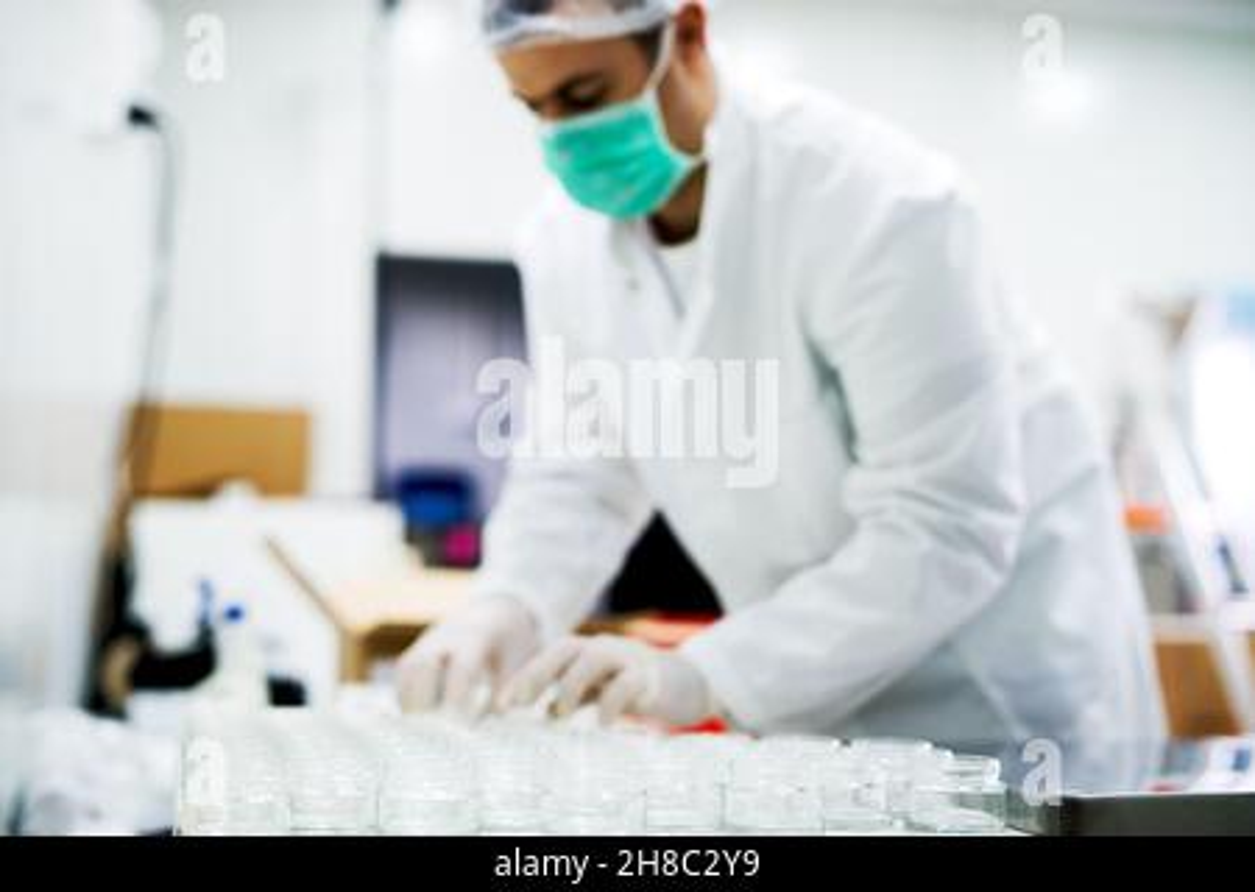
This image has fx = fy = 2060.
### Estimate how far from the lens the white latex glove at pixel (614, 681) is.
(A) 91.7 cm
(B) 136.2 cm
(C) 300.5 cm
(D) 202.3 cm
D

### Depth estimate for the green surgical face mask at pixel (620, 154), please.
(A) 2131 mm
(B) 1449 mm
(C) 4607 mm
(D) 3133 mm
A

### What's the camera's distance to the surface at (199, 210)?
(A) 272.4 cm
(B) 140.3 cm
A

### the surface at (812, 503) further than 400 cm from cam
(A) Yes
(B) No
B

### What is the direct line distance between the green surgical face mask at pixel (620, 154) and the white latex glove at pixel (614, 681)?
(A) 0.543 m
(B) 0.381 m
A

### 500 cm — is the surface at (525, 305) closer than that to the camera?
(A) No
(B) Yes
B

